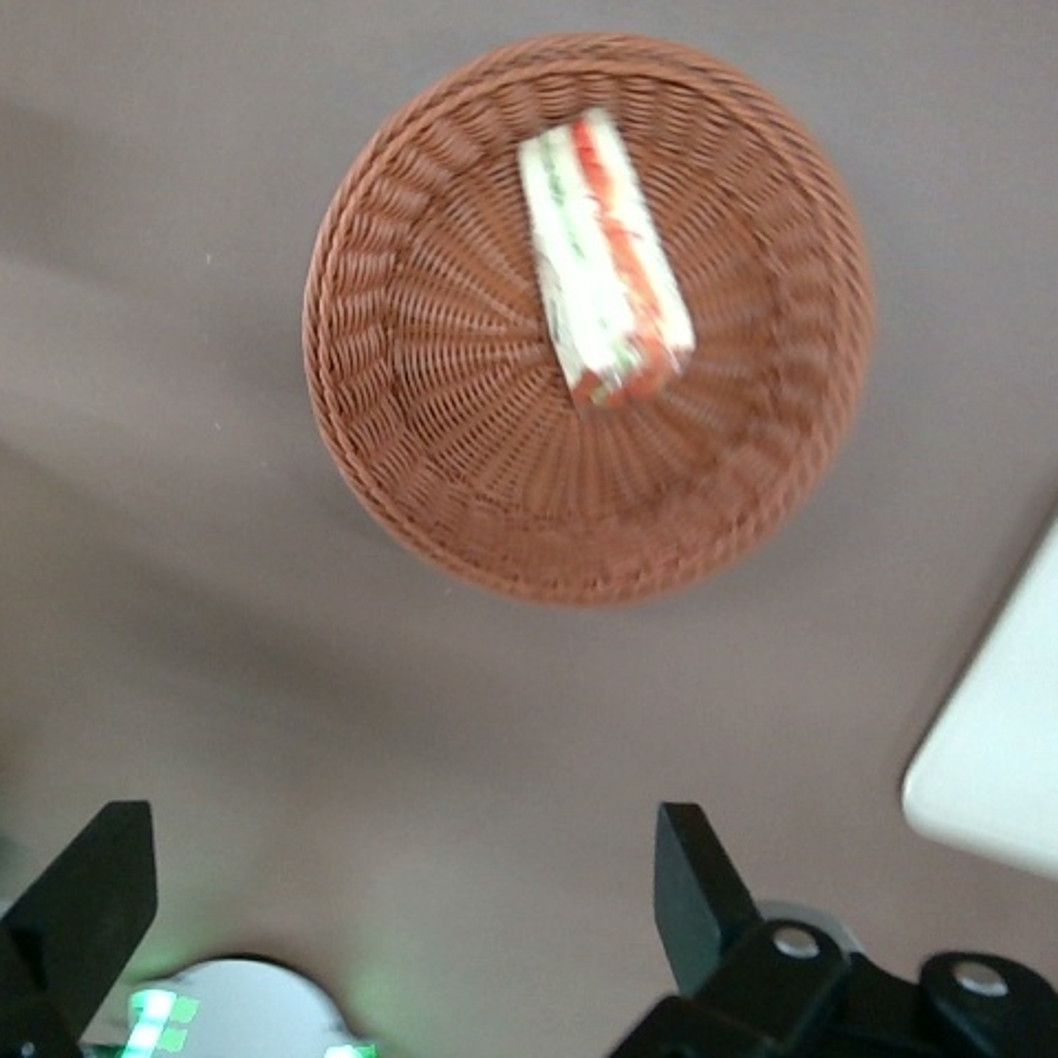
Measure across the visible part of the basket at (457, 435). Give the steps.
Physical size ≈ 29.1 cm
Edge pixels: (305, 319), (871, 319)
Apparent size = 871 - 305 = 566 px
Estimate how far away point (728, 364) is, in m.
0.486
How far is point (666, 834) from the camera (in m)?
0.138
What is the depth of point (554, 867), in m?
0.626
